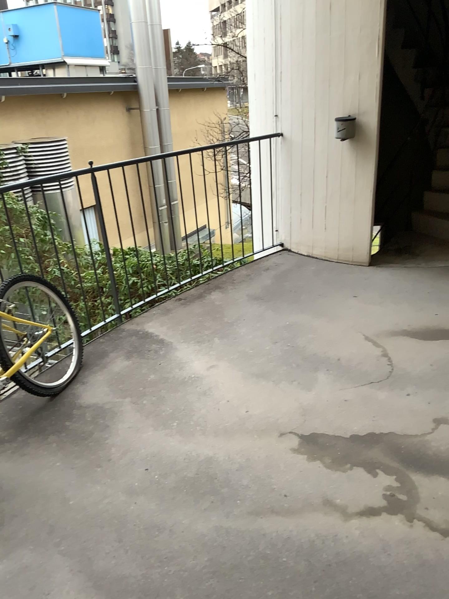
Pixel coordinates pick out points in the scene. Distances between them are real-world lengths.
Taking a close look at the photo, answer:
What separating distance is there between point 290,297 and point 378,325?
704 millimetres

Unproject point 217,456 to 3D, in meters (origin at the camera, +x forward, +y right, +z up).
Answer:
(2.06, -0.02, -0.67)

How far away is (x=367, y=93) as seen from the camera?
3.68 meters

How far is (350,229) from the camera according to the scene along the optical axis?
4070 mm

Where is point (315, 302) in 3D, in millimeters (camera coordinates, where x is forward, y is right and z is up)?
(3480, 643, -62)

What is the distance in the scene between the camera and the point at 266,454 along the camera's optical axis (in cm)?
206

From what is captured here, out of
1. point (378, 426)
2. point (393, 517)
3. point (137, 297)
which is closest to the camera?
point (393, 517)

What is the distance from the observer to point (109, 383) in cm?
262

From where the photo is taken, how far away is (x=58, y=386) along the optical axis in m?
2.59

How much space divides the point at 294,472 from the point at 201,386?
76 cm

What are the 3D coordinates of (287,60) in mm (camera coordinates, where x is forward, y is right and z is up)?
(3953, 508, 1838)

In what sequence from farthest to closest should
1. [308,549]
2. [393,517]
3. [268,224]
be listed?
[268,224] > [393,517] > [308,549]

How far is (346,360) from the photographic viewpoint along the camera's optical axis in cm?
274

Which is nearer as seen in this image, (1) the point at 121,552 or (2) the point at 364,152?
(1) the point at 121,552

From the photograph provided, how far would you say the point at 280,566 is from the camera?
1573mm

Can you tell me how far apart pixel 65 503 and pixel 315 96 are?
3.30 metres

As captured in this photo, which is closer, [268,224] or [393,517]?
[393,517]

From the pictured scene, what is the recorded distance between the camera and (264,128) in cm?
438

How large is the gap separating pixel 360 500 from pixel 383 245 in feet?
10.6

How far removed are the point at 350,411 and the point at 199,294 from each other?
1.68m

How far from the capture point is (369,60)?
3.56m

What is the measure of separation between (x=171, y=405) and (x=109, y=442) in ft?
1.18

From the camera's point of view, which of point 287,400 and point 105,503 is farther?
point 287,400
